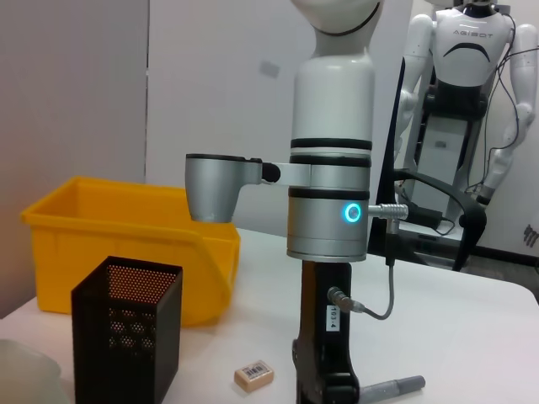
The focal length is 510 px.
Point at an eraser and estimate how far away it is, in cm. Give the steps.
Location: (253, 374)
Edge pixels: (237, 384), (271, 368)
Size in pixels = sqrt((271 - 237)^2 + (384 - 368)^2) = 38 px
Real size: about 3.5 cm
Distance from the camera = focal length * real size / size in pixels = 510 * 3.5 / 38 = 47.0 cm
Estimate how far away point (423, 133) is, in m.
2.412
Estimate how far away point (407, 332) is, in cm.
59.9
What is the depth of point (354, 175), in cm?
36.5
